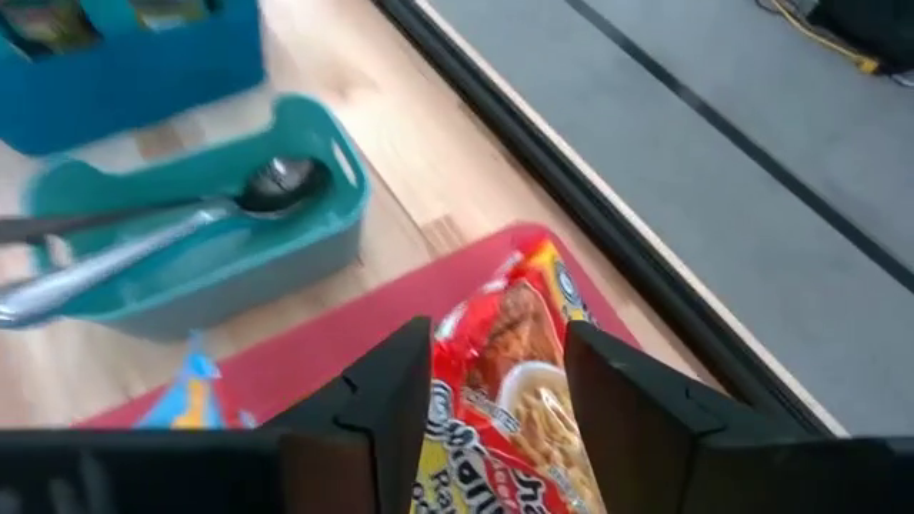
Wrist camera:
1. Suppose the picture is shown in a mirror. Does the blue bin at pixel (x=80, y=94) then appear on the right?
Yes
2. If the robot shifts sideways to the camera's right, does it go away from or toward the blue bin at pixel (x=80, y=94)?
Away from
